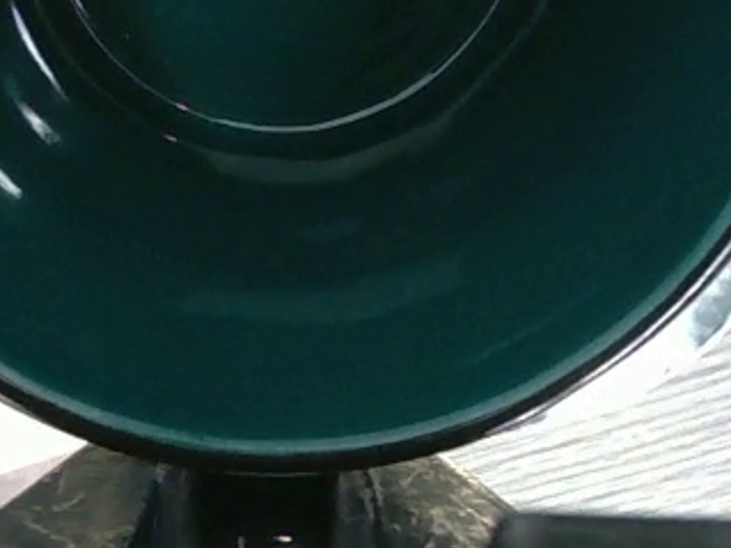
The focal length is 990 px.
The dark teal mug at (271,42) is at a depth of 15.4 centimetres.
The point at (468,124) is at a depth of 14.2 centimetres.
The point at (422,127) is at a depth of 14.9 centimetres.
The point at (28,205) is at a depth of 12.0 centimetres.
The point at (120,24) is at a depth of 15.0 centimetres.
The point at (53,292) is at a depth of 11.0 centimetres.
